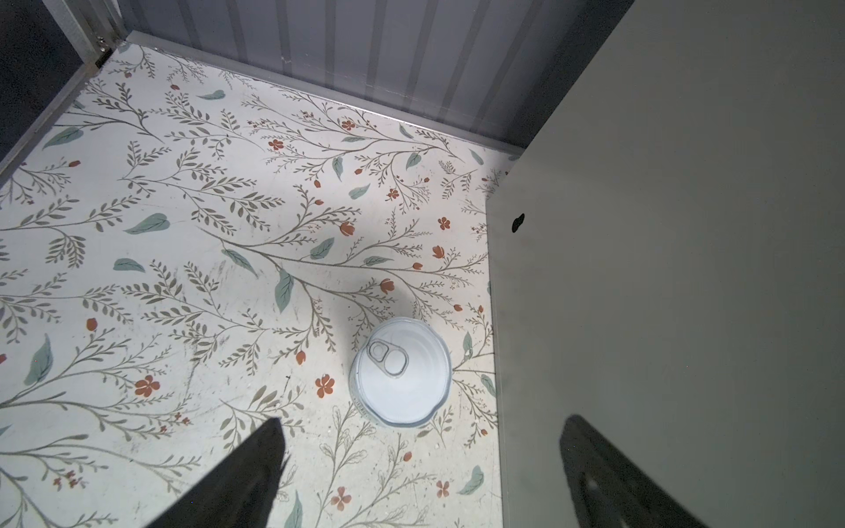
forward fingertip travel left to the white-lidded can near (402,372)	10 centimeters.
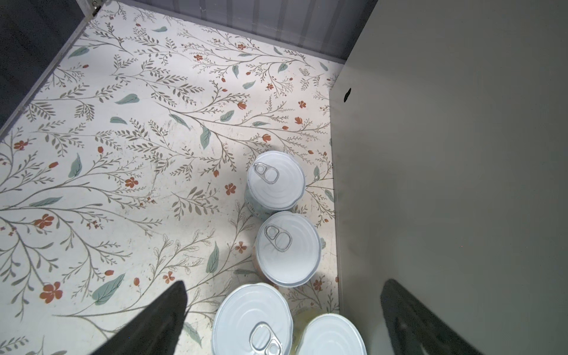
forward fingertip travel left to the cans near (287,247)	10 centimeters.
